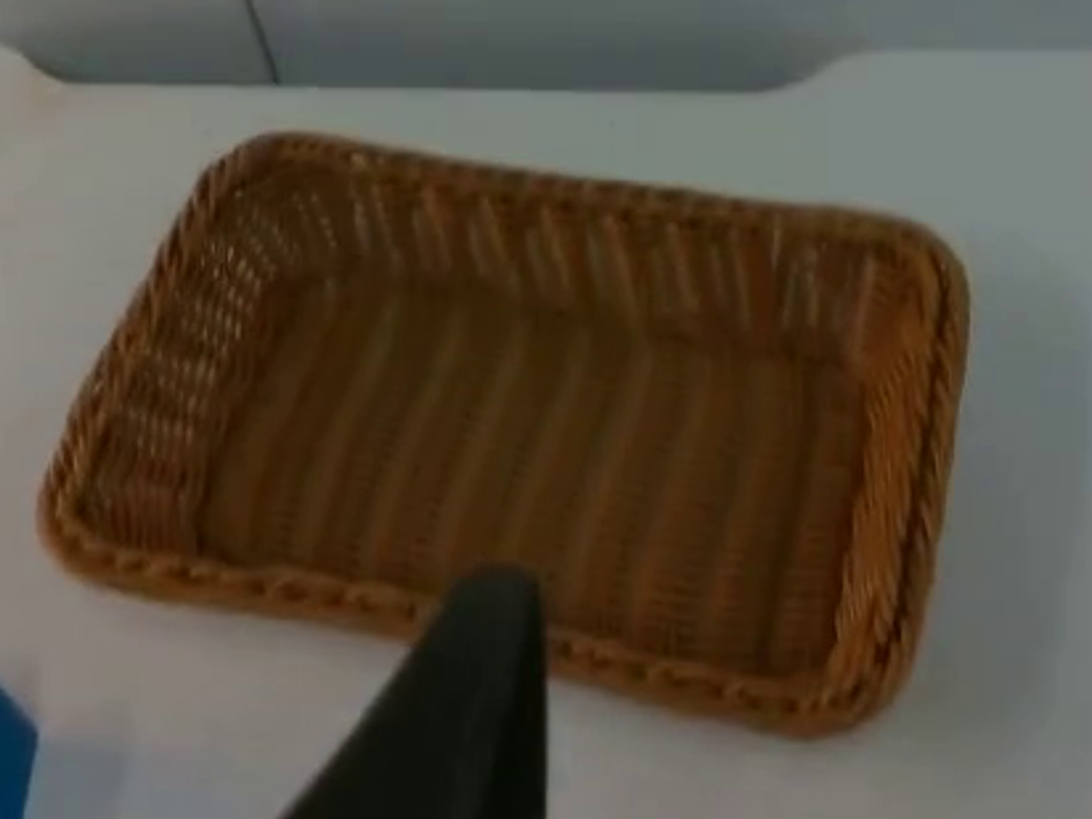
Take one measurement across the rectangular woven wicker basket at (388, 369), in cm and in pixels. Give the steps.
Actual size ≈ 30.2 cm
Opposite edges: (121, 322), (943, 498)
Size in the image = √((943 − 121)² + (498 − 322)²) = 841 px
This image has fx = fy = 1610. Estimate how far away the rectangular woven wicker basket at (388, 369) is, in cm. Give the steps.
Distance from the camera = focal length × actual size / size in the image = 1610 × 30.2 / 841 = 57.8 cm
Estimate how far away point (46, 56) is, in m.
0.820
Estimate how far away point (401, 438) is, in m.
0.609
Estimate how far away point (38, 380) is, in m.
0.665
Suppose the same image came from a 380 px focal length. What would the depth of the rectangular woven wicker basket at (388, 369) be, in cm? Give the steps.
Distance from the camera = focal length × actual size / size in the image = 380 × 30.2 / 841 = 13.6 cm
